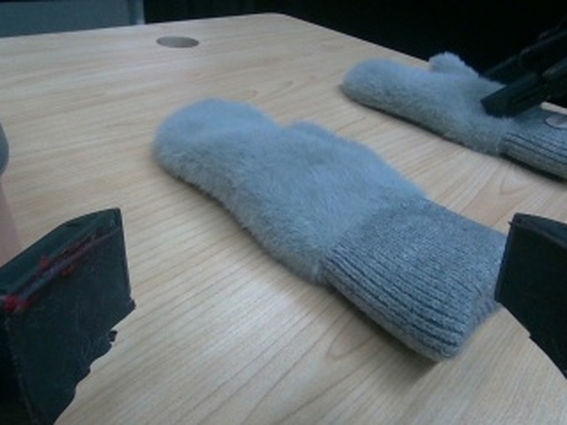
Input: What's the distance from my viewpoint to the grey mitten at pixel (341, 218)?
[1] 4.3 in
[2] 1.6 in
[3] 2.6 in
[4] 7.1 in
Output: [4]
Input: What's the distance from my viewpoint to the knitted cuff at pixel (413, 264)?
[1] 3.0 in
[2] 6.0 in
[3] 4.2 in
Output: [2]
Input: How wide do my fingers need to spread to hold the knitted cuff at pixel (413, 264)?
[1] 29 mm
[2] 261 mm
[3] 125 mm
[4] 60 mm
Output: [4]
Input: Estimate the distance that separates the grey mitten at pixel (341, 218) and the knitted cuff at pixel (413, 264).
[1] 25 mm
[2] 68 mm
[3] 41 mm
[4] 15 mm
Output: [3]
